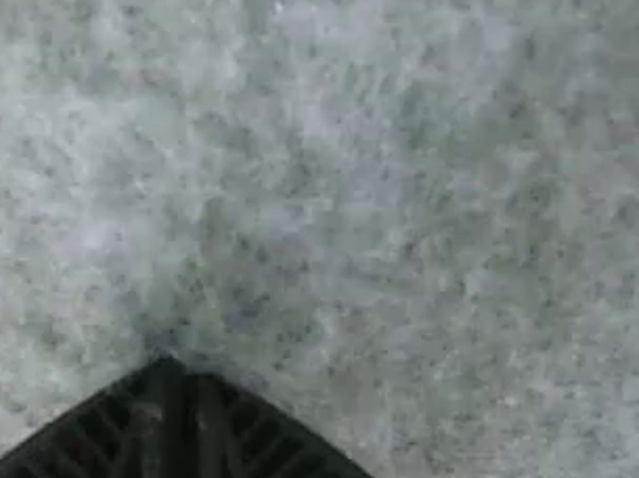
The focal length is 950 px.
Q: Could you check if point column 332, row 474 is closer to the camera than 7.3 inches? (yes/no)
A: Yes.
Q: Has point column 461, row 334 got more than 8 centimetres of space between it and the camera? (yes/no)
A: Yes.
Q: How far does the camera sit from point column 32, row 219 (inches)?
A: It's roughly 4.6 inches from the lens.
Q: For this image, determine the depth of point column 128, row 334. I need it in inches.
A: It's roughly 4.8 inches from the lens.
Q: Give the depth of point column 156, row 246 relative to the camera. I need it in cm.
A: 12.0 centimetres from the camera.
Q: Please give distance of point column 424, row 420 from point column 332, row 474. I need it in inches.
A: Looks like 1.2 inches.
